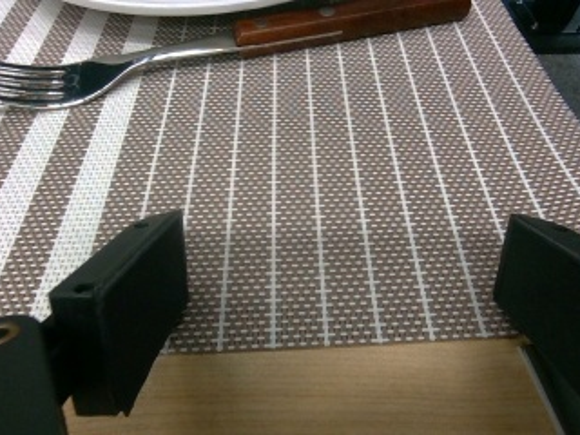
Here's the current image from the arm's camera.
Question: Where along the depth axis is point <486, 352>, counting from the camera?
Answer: 9.1cm

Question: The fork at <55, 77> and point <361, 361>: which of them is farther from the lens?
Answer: the fork at <55, 77>

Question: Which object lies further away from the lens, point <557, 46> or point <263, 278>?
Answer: point <557, 46>

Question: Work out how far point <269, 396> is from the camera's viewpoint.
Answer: 8.8cm

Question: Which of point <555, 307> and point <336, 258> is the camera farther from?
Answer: point <336, 258>

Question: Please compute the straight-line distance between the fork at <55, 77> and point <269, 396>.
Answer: 13.6cm

